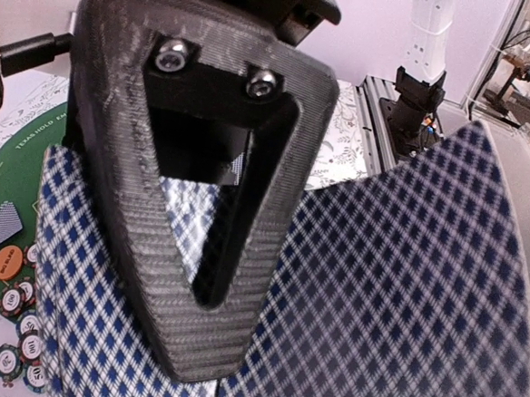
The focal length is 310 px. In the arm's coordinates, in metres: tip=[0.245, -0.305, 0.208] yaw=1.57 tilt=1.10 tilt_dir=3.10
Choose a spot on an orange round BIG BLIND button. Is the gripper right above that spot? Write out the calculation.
Orange round BIG BLIND button: at (6, 265)
Where the gripper would land: (244, 369)
Gap right in the picture ≈ -0.282 m
Gap up in the picture ≈ 0.120 m
Picture right, in the arm's axes = (cos(yaw), sin(yaw)) = (cos(1.57), sin(1.57)) = (0.001, 1.000)
Picture up, in the arm's axes = (-sin(yaw), cos(yaw)) = (-1.000, 0.001)
Move = gap right × picture right + gap up × picture up = -0.282 × (0.001, 1.000) + 0.120 × (-1.000, 0.001) = (-0.120, -0.282) m
New position = tip + move = (0.245, -0.305) + (-0.120, -0.282) = (0.125, -0.587) m
Distance to move = √((-0.120)² + (-0.282)²) = 0.306 m
Lined up (within 0.02 m)? 0.306 ≥ 0.02, so no
